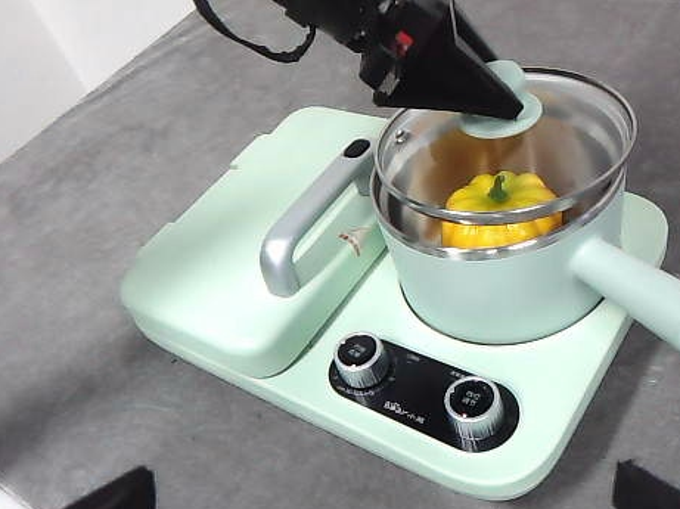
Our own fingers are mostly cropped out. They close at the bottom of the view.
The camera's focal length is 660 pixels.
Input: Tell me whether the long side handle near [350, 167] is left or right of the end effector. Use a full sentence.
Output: The side of the gripper that the long side handle near [350, 167] is on is the left.
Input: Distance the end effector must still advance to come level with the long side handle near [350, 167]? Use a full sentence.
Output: Along the tool axis, the long side handle near [350, 167] sits beyond the tool tip by 37.6cm.
